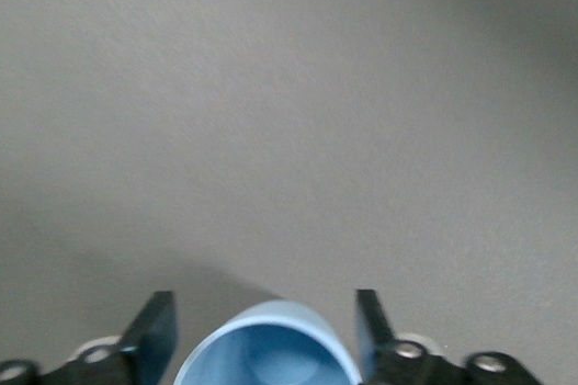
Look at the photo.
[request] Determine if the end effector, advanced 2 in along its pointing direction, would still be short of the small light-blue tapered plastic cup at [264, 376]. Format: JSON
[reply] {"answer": true}
